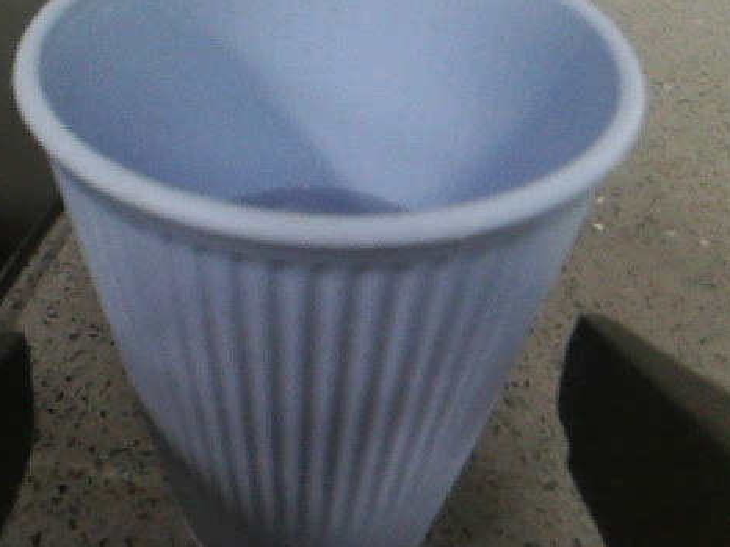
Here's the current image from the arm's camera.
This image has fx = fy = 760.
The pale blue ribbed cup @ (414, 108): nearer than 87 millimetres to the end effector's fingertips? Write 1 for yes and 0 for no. 1
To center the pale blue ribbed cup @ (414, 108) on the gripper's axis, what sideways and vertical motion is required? right 22 millimetres and up 30 millimetres
